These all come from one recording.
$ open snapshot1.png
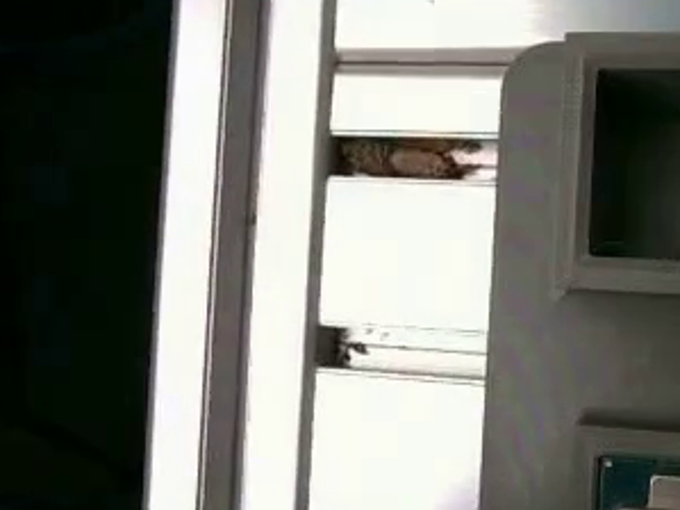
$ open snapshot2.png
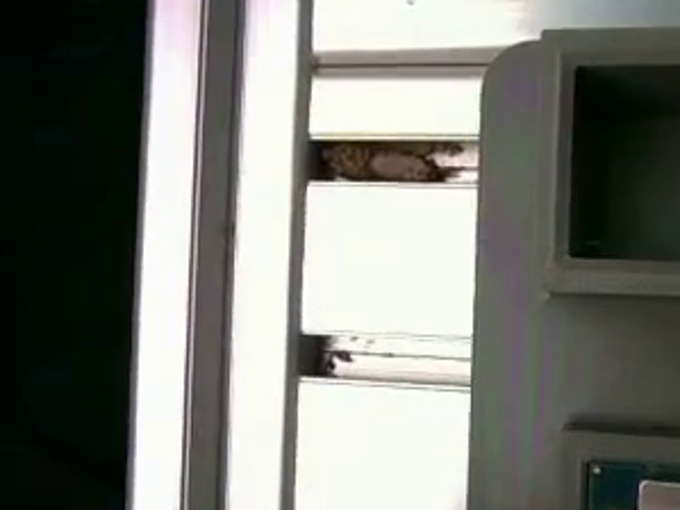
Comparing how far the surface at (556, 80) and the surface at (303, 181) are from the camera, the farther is the surface at (303, 181).
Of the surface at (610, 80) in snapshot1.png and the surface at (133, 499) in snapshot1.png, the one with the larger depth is the surface at (133, 499) in snapshot1.png.
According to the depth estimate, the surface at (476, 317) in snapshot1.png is 174 mm from the camera.
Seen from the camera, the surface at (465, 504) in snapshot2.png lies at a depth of 168 mm.
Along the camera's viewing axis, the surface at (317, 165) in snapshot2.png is 185 mm out.
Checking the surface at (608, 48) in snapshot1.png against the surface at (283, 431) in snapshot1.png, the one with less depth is the surface at (608, 48) in snapshot1.png.
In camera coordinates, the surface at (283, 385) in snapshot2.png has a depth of 181 mm.
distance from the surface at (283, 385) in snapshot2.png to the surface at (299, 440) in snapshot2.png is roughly 11 mm
